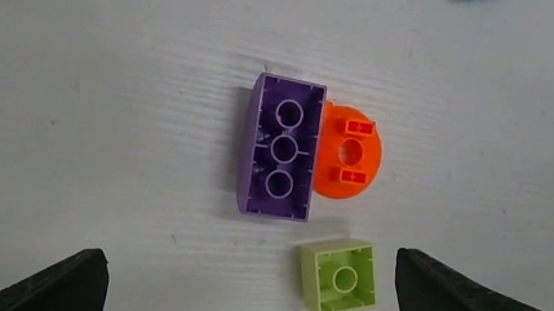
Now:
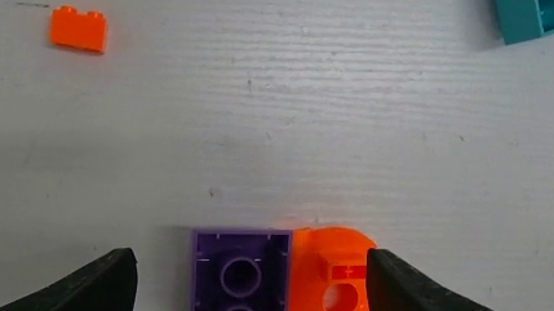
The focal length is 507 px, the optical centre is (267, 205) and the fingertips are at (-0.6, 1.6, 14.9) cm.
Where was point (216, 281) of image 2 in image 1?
[273, 114]
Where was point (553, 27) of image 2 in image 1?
out of view
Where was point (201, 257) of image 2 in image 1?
[265, 94]
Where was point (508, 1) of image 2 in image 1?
out of view
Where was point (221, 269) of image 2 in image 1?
[277, 105]
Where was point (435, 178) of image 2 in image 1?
[416, 85]
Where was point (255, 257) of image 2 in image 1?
[300, 102]
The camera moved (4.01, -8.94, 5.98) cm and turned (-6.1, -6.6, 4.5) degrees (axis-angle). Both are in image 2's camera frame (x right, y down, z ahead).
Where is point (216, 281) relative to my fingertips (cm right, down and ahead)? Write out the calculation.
Match in image 1: (273, 114)
Lens distortion: small
Without the rotation = (273, 114) rotated by (6.1, 6.6, -4.5) degrees = (323, 54)
Shift in y = 54 − 281 = -227 px
Pixels from centre = 54 − 205 = -151 px
Depth = (focal length × move down − pixels from centre × move ahead) ÷ shift = (507 × (-8.94) − (-151) × 5.98) ÷ (-227) = (-4532.58 − (-902.98)) ÷ (-227) = -3629.6 ÷ (-227) = 16.0 cm
Right of the camera = (x − centre x) × depth ÷ focal length = (216 − 267) × 16.0 ÷ 507 = -1.6 cm
Down from the camera = (y − centre y) × depth ÷ focal length = (281 − 205) × 16.0 ÷ 507 = 2.4 cm
From the fingertips = (right, down, depth) − fingertips = (-1.6, 2.4, 16.0) − (-0.6, 1.6, 14.9) = (-1.0, 0.8, 1.1) cm
Between the fingers? maybe
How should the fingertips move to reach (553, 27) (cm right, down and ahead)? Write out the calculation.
Match in image 1: out of view, so can't triangulate
Estimated depth ≈ 16.9 cm
Right of the camera ≈ 9.7 cm
Down from the camera ≈ -6.0 cm
From the fingertips = (right, down, depth) − fingertips = (9.7, -6.0, 16.9) − (-0.6, 1.6, 14.9) = (10.3, -7.6, 2.0) cm
Between the fingers? no
